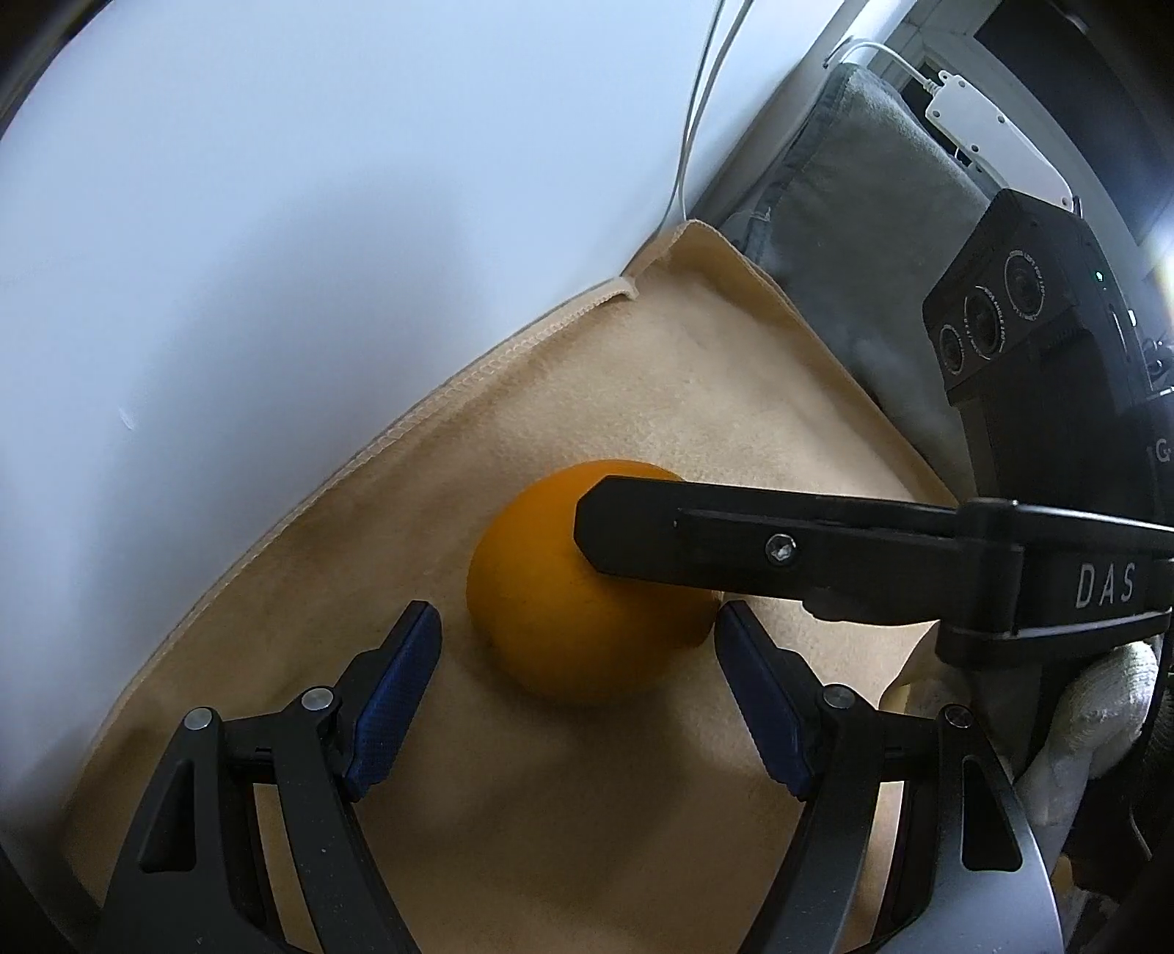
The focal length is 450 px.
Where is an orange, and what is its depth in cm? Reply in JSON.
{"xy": [577, 634], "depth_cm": 8.6}
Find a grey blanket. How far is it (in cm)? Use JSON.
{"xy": [858, 220], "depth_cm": 20.4}
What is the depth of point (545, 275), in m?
0.153
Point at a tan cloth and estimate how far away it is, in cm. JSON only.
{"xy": [523, 826], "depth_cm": 10.0}
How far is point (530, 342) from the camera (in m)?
0.171
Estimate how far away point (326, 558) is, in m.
0.114
